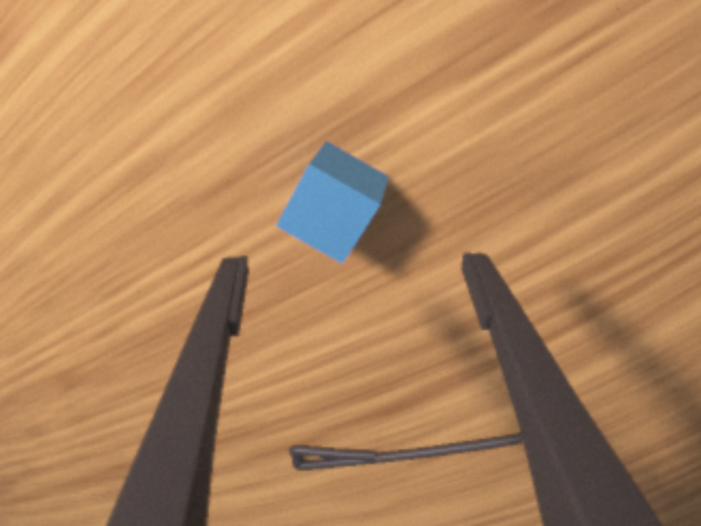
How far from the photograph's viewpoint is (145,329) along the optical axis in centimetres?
28.3

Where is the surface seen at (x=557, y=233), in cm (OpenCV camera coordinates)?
(8.6, -1.0, 21.6)

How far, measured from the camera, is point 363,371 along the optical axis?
0.881 ft

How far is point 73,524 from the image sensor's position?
17.42 inches

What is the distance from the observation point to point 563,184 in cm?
20.5

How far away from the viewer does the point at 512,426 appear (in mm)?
273

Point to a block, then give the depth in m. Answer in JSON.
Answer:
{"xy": [333, 201], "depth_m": 0.193}

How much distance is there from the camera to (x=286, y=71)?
0.201m

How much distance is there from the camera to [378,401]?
277mm

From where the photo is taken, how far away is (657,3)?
0.536ft
